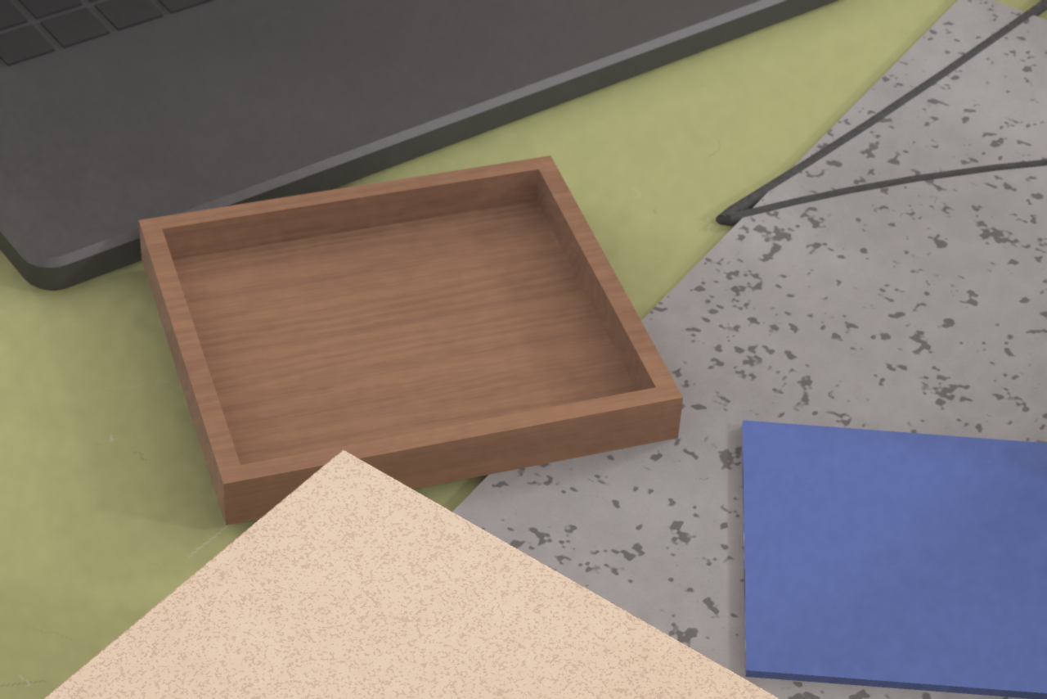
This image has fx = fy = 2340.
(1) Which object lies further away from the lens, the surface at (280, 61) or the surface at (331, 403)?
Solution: The surface at (280, 61).
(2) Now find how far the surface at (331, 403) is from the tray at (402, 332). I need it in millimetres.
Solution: approx 35 mm
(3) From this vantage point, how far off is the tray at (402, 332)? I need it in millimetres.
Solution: I'd estimate 646 mm.
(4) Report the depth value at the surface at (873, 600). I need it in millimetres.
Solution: Somewhere near 580 mm.
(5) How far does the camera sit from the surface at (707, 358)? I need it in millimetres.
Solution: 649 mm from the camera.
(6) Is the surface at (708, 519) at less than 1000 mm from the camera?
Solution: Yes
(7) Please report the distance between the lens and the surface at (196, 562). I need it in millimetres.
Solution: Looks like 586 mm.
